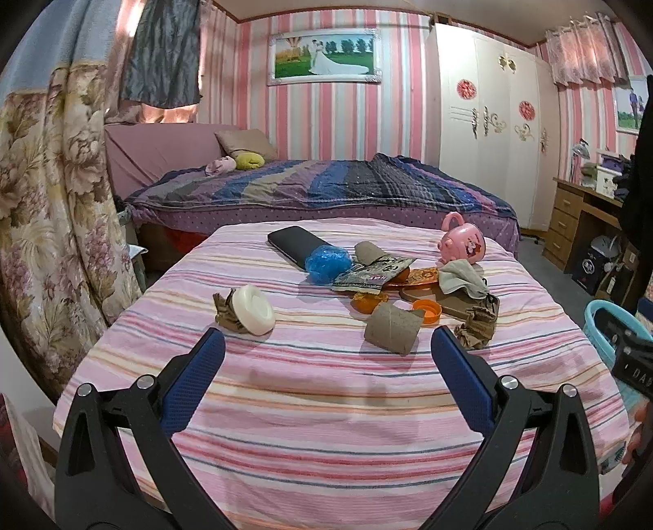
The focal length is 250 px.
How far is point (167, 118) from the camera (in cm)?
151.8
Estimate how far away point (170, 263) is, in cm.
126.2
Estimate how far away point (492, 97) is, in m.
1.66
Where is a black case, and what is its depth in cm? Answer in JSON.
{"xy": [295, 244], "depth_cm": 47.4}
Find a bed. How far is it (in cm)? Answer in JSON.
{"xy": [326, 188], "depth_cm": 105.4}
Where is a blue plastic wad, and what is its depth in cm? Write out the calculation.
Position in the image: (327, 263)
Edges: (308, 277), (345, 249)
Size in the image = √((345 − 308)² + (277 − 249)²) = 46 px
True size ≈ 7.0 cm
Distance from the camera = focal length × true size ÷ size in the image = 250 × 7.0 ÷ 46 = 38.0 cm
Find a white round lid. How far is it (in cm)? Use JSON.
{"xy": [253, 309], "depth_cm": 26.8}
